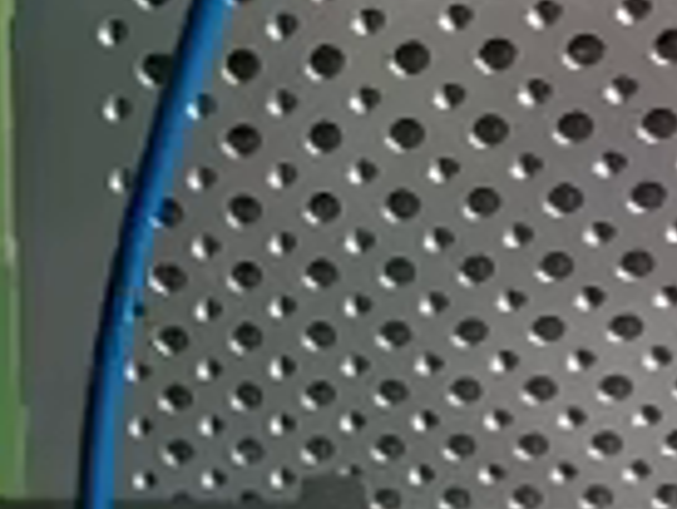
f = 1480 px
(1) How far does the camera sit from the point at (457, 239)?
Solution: 393 mm from the camera.
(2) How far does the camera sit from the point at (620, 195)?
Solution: 391 mm from the camera.
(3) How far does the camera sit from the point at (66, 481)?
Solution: 428 mm from the camera.
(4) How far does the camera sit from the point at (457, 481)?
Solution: 438 mm from the camera.
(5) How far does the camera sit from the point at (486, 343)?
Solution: 412 mm from the camera.
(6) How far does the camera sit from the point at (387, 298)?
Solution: 401 mm from the camera.
